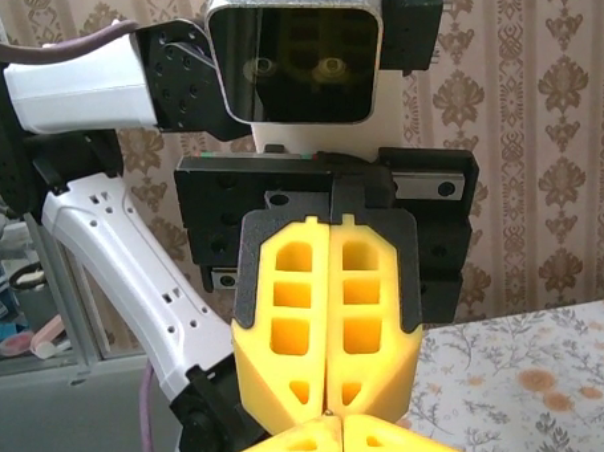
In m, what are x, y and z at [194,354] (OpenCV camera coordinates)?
(-0.083, 0.100, 0.406)

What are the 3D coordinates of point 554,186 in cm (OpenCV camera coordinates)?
(35.7, -5.6, 71.1)

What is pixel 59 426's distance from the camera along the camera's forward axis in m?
0.630

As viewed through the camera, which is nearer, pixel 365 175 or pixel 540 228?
pixel 365 175

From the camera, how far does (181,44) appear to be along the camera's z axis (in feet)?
0.880

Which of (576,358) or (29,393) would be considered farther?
(29,393)

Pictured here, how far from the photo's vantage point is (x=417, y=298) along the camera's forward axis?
0.138 metres

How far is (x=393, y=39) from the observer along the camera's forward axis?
0.138 metres

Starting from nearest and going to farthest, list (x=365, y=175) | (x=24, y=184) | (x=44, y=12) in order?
(x=365, y=175)
(x=24, y=184)
(x=44, y=12)

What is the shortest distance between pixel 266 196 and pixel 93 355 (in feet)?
2.250

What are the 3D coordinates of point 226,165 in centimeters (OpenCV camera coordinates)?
(-2.4, -2.0, 17.1)

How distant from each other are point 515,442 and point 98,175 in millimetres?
453

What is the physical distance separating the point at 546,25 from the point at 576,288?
1.262 feet

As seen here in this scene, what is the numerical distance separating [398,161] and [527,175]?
1.969ft

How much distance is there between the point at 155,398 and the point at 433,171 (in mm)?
579

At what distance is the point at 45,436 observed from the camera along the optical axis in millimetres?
614

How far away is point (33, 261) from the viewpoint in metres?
0.910

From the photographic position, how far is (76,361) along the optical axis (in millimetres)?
760

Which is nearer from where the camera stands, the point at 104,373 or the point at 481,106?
the point at 481,106

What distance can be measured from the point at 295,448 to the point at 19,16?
71.6 centimetres

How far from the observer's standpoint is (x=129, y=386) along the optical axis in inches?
26.96

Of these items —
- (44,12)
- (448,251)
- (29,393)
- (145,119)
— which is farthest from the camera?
(29,393)

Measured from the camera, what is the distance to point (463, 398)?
1.798ft
